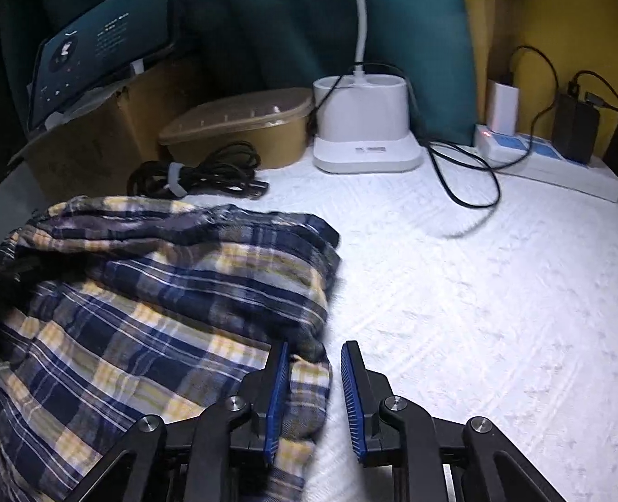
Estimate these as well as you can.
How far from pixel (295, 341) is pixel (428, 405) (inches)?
2.6 in.
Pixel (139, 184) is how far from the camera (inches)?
9.9 in.
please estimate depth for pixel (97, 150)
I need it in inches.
9.4 in.
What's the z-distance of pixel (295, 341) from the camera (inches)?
4.4 in.
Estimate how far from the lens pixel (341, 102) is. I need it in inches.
9.4 in.
